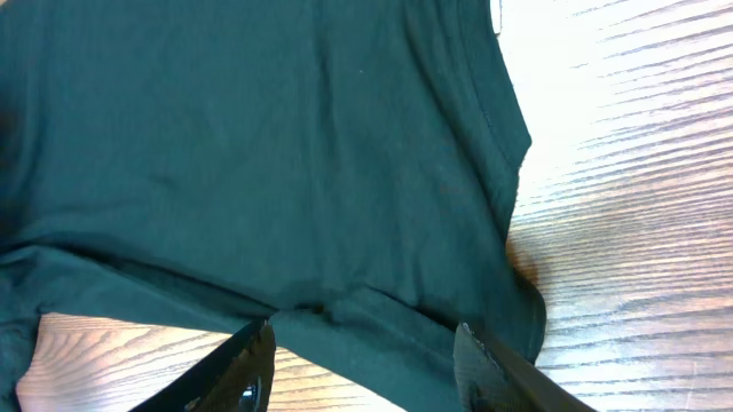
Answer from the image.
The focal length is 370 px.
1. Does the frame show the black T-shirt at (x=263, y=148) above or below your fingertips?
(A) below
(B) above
B
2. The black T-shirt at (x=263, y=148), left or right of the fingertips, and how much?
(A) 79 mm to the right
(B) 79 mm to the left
B
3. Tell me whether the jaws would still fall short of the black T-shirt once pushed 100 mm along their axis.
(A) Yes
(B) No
A
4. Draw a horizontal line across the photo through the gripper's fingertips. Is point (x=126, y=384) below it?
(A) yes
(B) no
A
